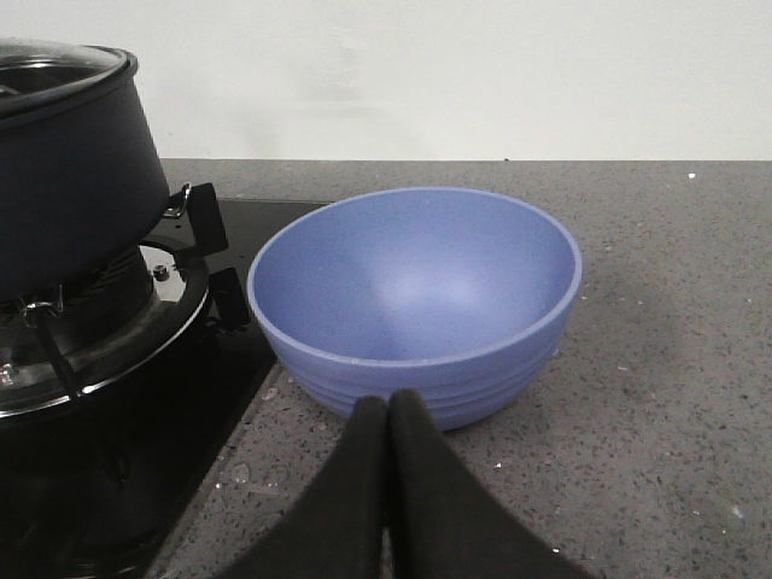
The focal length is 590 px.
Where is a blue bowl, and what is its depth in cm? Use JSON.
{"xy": [432, 290], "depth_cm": 33.2}
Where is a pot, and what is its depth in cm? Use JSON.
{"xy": [85, 196], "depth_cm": 28.2}
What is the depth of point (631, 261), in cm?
37.6
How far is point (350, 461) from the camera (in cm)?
8.6
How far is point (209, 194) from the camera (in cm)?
37.7
